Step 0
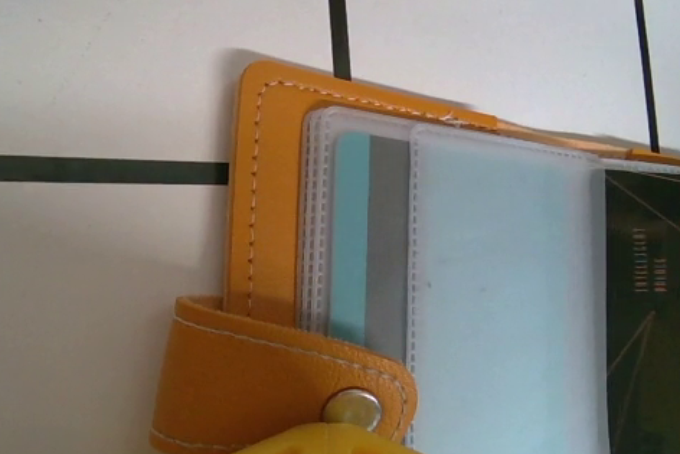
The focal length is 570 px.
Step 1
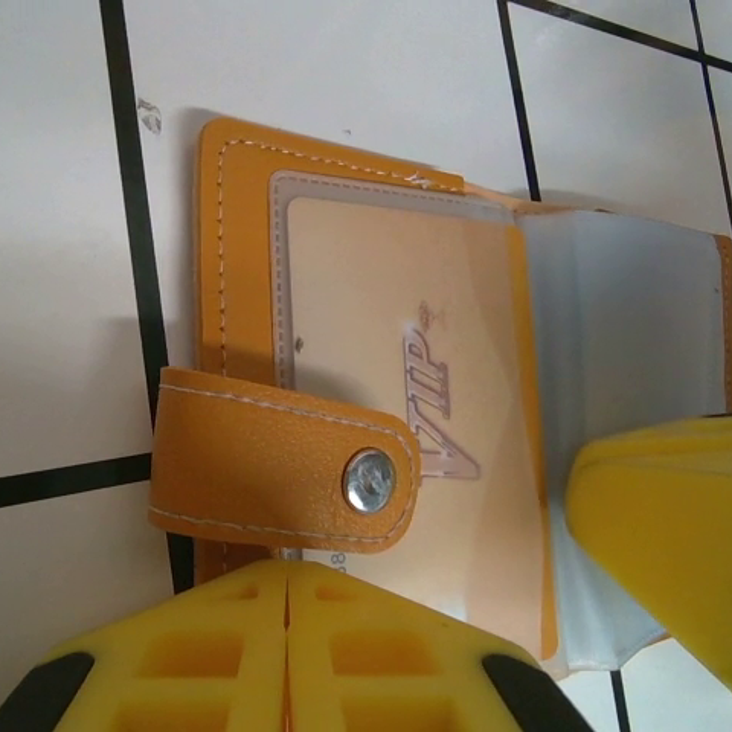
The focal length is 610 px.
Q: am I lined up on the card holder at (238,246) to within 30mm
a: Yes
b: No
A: b
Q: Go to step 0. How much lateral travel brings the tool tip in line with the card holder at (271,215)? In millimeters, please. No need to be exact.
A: left by 9mm
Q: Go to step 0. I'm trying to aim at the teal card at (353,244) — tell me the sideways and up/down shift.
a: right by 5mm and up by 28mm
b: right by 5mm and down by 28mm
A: a
